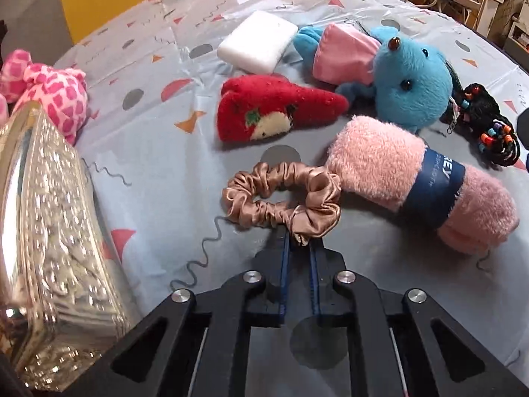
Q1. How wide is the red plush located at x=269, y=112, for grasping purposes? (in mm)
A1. 42 mm wide.

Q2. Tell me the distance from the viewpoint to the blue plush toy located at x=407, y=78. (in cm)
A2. The depth is 13.0 cm.

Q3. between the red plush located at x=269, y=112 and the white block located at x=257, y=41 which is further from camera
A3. The white block is further.

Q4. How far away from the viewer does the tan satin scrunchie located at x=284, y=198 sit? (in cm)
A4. Depth: 13.4 cm.

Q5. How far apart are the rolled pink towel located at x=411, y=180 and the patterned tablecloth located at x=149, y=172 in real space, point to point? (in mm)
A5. Estimated: 176 mm.

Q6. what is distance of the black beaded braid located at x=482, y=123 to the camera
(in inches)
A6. Close to 5.7 in.

